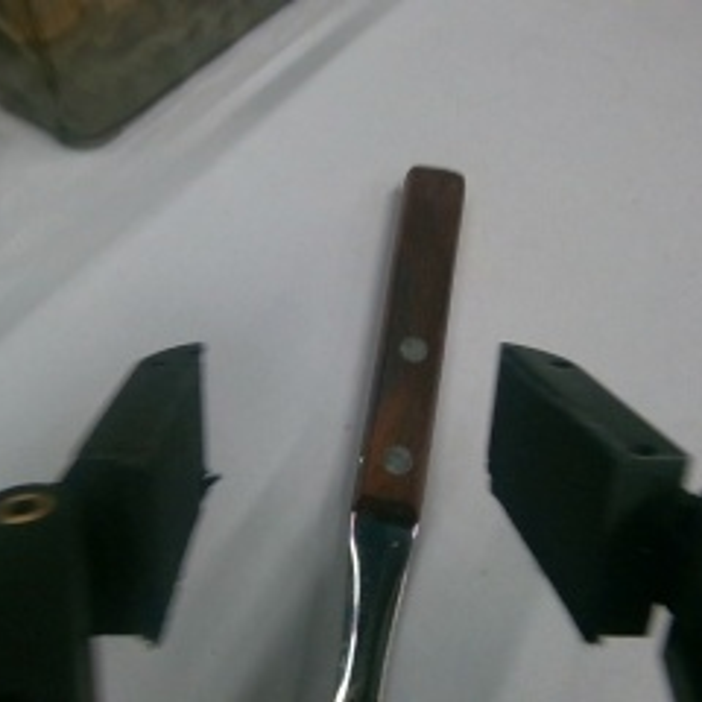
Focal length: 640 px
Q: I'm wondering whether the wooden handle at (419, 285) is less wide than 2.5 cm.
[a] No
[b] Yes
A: [b]
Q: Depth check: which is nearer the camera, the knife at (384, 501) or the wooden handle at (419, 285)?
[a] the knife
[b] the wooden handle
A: [a]
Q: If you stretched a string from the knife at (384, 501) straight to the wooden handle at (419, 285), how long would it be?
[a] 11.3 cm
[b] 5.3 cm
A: [b]
